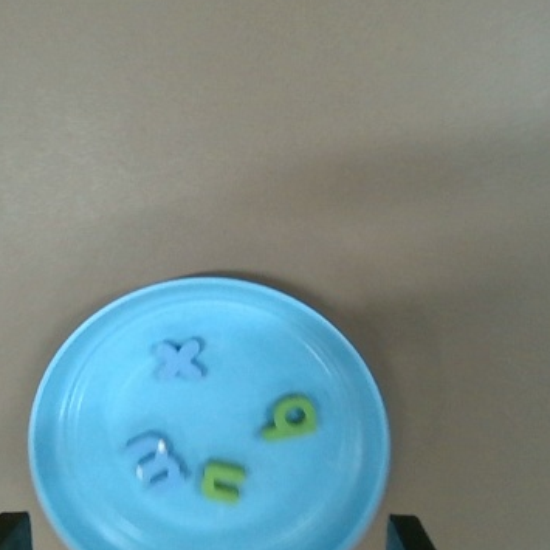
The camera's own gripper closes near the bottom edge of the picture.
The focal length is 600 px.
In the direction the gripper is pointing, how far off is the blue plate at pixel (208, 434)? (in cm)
19.0 cm

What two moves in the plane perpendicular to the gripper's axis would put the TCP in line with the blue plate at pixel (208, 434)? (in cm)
1.3 cm left; 2.1 cm down

